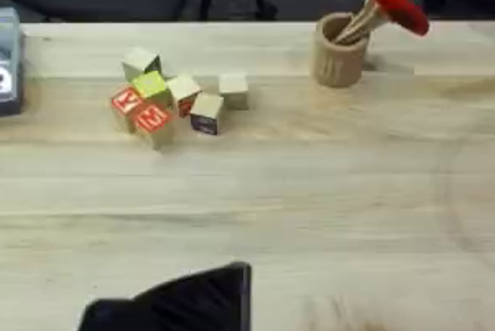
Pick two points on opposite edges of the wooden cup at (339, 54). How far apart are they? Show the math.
Real size ≈ 7.8 cm
Edge pixels: (337, 87), (343, 13)
Apparent size = √((343 − 337)² + (87 − 13)²) = 74 px
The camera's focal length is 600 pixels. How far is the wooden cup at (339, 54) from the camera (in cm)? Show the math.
Distance = focal length × real size ÷ apparent size = 600 × 7.8 ÷ 74 = 63.2 cm
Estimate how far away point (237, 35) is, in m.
0.722
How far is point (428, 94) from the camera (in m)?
0.677
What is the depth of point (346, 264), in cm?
57.8
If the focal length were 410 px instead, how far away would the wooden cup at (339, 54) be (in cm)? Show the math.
Distance = focal length × real size ÷ apparent size = 410 × 7.8 ÷ 74 = 43.2 cm
